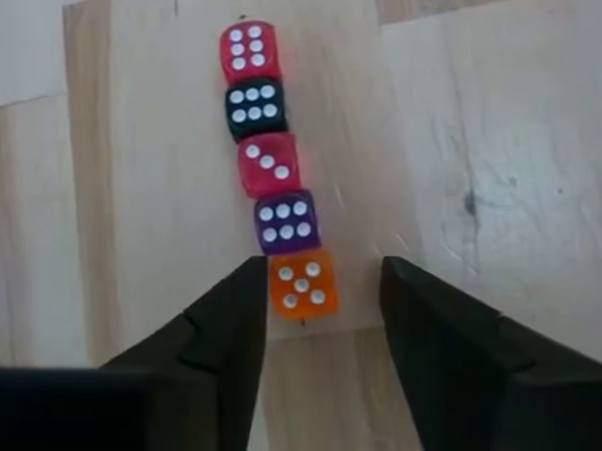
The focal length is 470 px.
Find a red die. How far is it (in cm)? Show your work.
Position in the image: (267, 151)
Opposite edges: (263, 135), (273, 193)
Size in pixels = sqrt((273 - 263)^2 + (193 - 135)^2) = 59 px
Physical size: about 1.3 cm
Depth = focal length * physical size / size in pixels = 470 * 1.3 / 59 = 10.4 cm
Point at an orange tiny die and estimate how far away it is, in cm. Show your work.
Position in the image: (301, 272)
Opposite edges: (297, 253), (307, 318)
Size in pixels = sqrt((307 - 297)^2 + (318 - 253)^2) = 66 px
Physical size: about 1.4 cm
Depth = focal length * physical size / size in pixels = 470 * 1.4 / 66 = 10.0 cm
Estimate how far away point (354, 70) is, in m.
0.119
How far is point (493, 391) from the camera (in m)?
0.062
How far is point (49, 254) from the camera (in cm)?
12.6
